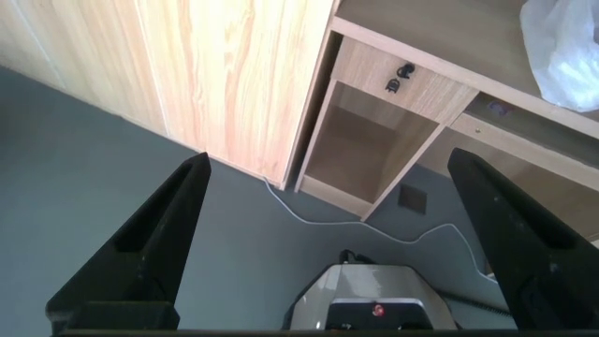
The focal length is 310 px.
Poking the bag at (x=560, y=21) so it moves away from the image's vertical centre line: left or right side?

left

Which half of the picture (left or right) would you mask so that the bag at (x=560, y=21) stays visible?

left

